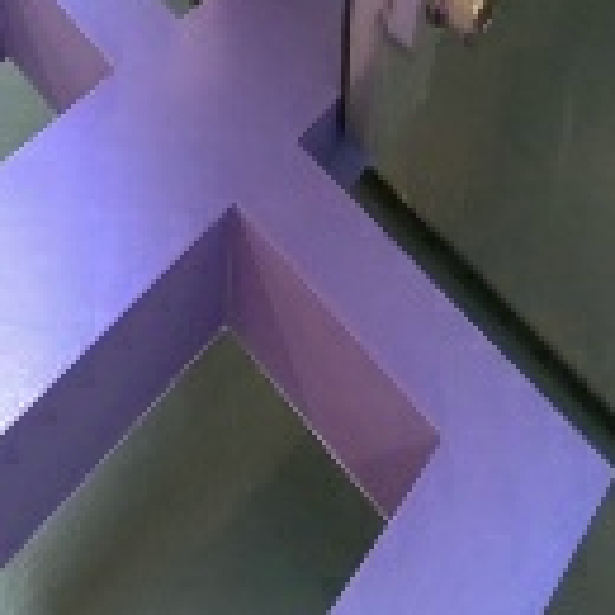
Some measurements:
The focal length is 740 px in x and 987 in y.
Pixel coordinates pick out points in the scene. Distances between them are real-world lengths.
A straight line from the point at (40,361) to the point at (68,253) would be 0.015 metres long.
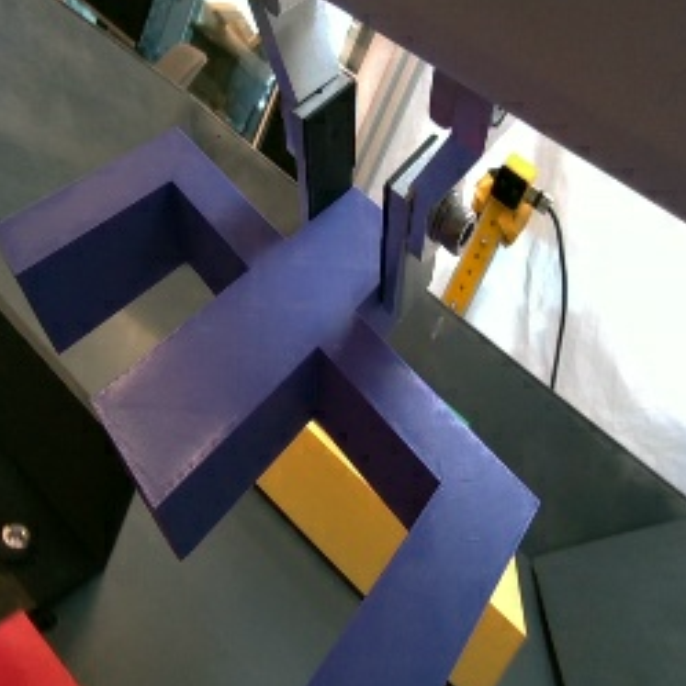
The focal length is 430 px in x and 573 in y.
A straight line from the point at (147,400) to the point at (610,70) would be 0.154 metres long.
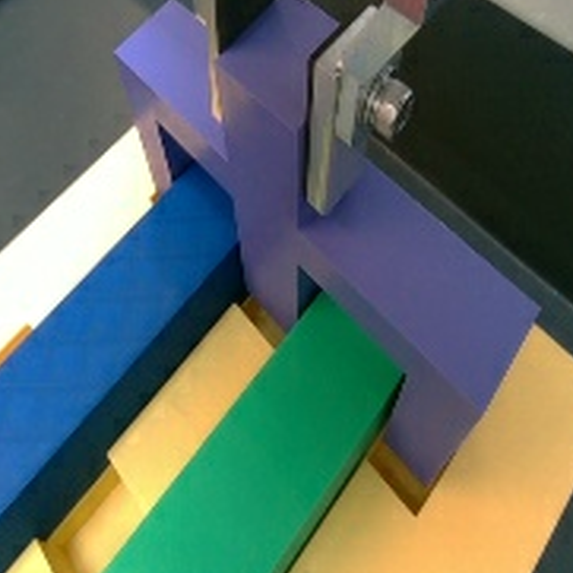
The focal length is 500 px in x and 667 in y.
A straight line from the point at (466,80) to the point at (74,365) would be 0.214 metres long.
